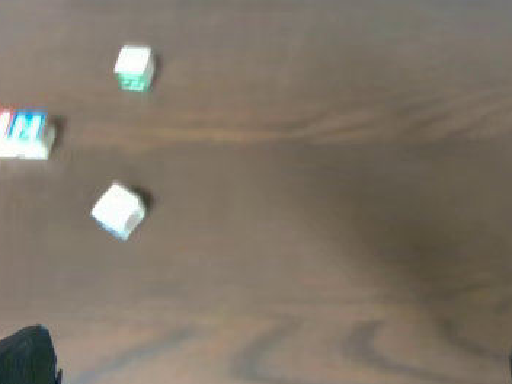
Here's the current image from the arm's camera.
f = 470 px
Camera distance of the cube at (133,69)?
0.477 m
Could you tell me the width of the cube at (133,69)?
0.039 m
